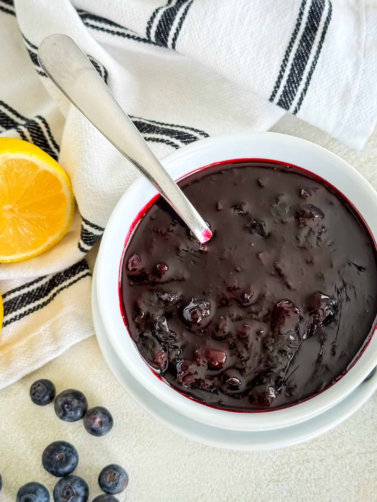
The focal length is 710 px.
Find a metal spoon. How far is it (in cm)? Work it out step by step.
Location: (111, 120)
Opposite edges: (45, 39), (208, 239)
Apparent span = √((208 - 45)² + (239 - 39)²) = 258 px
True span ≈ 10.4 cm
Distance from the camera = focal length × true span / apparent span = 710 × 10.4 / 258 = 28.6 cm
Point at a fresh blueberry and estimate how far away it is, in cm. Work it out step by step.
Location: (60, 458)
Opposite edges: (42, 464), (77, 452)
Apparent span = √((77 - 42)² + (464 - 452)²) = 37 px
True span ≈ 1.7 cm
Distance from the camera = focal length × true span / apparent span = 710 × 1.7 / 37 = 32.6 cm
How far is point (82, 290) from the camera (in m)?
0.342
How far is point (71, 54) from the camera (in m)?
0.286
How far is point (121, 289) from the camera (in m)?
0.291
